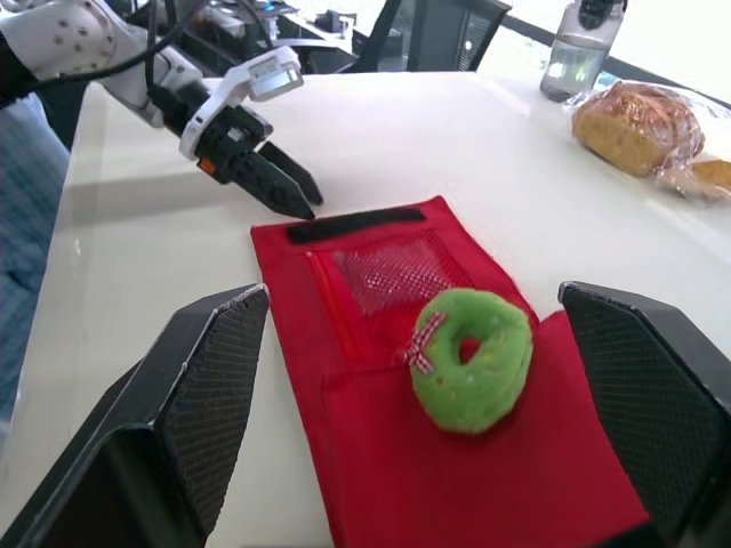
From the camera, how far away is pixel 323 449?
229mm

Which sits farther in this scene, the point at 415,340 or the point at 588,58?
the point at 588,58

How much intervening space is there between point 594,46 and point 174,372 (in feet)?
2.40

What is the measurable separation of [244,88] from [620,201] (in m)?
0.39

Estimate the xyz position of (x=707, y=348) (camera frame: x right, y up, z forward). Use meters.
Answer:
(0.051, -0.011, 0.065)

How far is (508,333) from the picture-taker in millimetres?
215

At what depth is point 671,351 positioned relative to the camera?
0.07 m

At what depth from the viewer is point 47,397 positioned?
0.25 meters

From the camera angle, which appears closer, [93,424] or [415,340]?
[93,424]

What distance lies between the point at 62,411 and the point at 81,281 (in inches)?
4.34

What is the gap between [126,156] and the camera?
0.43 m

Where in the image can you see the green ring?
(474,360)

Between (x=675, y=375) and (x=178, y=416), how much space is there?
0.07 metres

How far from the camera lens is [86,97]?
54.0 centimetres

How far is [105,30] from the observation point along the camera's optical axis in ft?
1.07

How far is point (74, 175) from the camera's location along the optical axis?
0.41m

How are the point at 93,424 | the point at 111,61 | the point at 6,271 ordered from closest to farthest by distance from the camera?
1. the point at 93,424
2. the point at 111,61
3. the point at 6,271

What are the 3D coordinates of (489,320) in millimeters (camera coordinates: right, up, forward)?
(61, -24, 223)
